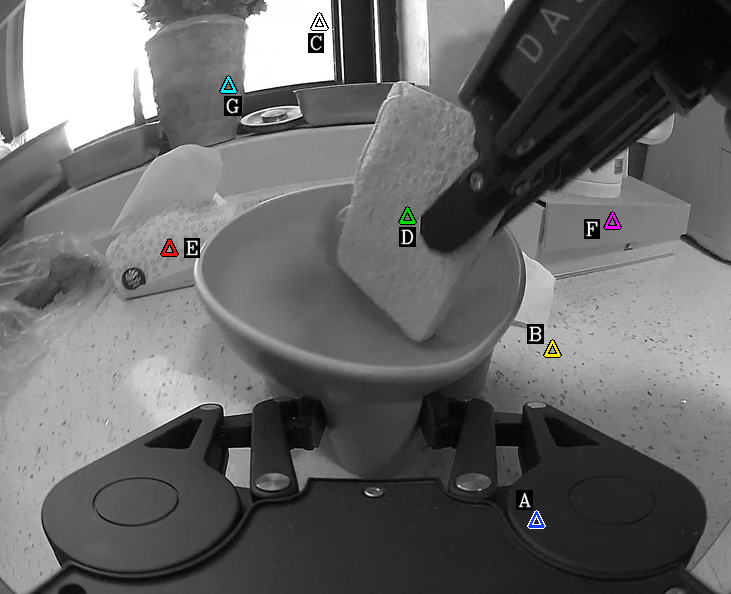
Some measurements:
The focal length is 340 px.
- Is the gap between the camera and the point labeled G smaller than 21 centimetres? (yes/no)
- no
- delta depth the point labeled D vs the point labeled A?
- ~9.2 centimetres
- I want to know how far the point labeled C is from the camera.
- ~40.4 centimetres
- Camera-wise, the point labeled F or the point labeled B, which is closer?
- the point labeled B
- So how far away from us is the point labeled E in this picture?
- ~24.5 centimetres
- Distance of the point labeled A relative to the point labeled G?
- ~40.8 centimetres
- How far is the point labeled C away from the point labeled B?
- ~55.9 centimetres
